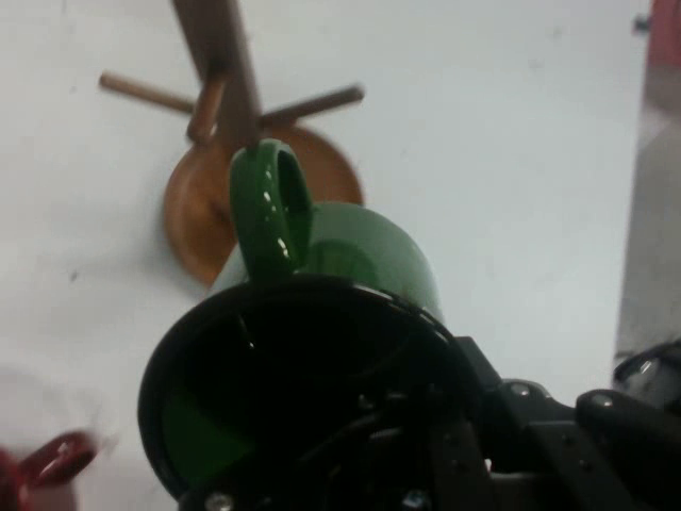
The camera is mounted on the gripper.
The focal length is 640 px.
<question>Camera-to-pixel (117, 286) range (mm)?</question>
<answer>481mm.</answer>
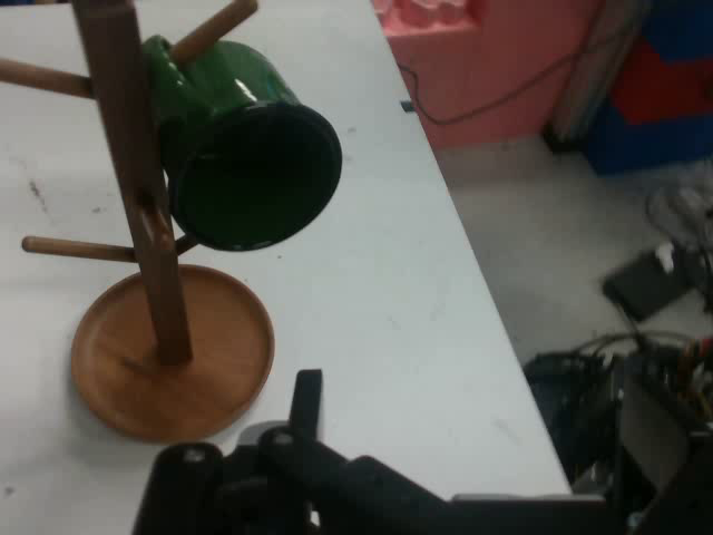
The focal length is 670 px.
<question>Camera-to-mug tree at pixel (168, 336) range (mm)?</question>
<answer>474mm.</answer>
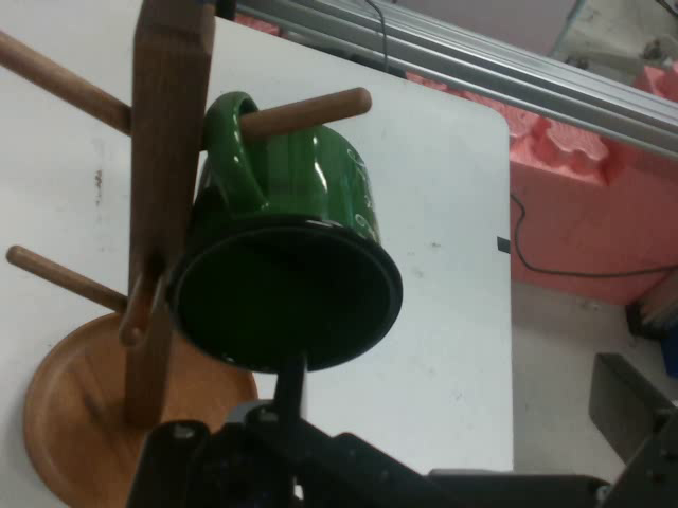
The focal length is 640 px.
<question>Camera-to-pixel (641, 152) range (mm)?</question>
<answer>1049mm.</answer>
